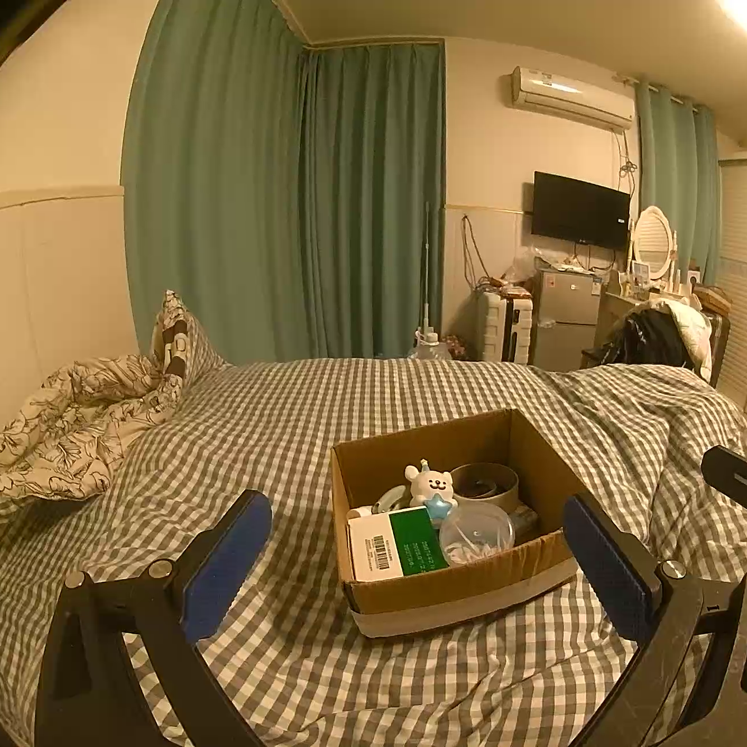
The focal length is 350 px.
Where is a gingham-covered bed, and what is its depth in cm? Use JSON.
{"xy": [292, 424], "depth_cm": 56.6}
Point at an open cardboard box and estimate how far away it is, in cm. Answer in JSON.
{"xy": [458, 591], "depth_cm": 23.7}
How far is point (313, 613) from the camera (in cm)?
28.5
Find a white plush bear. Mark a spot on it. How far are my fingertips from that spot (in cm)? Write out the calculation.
Where the fingertips would meet: at (415, 486), depth ≈ 13.1 cm
White plush bear: at (428, 481), depth ≈ 35.6 cm
Forward = object depth − fingertip depth = 35.6 − 13.1 = 22.5 cm
Right of the fingertips ≈ 1.3 cm
Down from the fingertips ≈ 5.5 cm
Straight-line distance = √(forward² + right² + down²) = √(22.5² + 1.3² + 5.5²) = 23.2 cm
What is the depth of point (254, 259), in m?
1.418
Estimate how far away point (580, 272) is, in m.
1.840
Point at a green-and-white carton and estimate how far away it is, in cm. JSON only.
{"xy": [395, 543], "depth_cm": 28.1}
